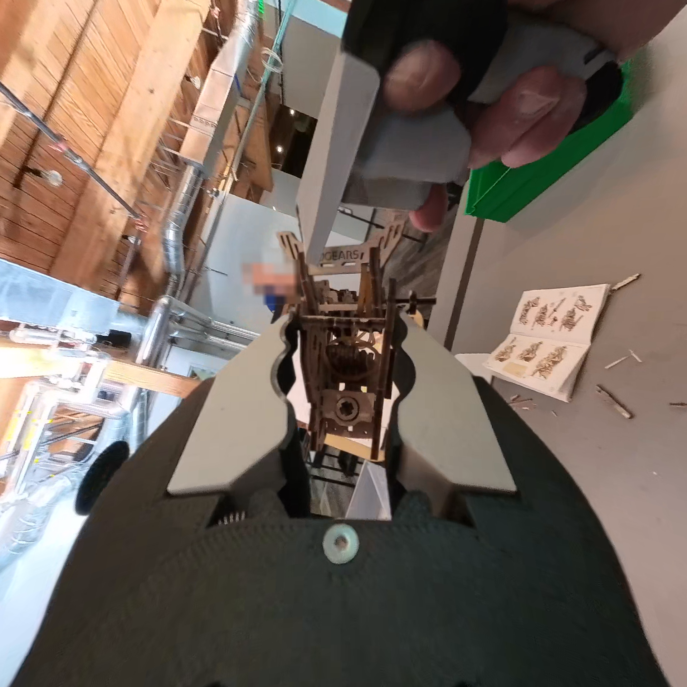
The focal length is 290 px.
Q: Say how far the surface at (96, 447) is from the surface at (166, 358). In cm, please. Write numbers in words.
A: One hundred twenty-seven centimetres
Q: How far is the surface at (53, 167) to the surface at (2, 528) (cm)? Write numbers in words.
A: Three hundred centimetres
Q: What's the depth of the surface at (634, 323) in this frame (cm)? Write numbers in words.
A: Thirty-six centimetres
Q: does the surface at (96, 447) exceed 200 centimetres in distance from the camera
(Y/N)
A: Y
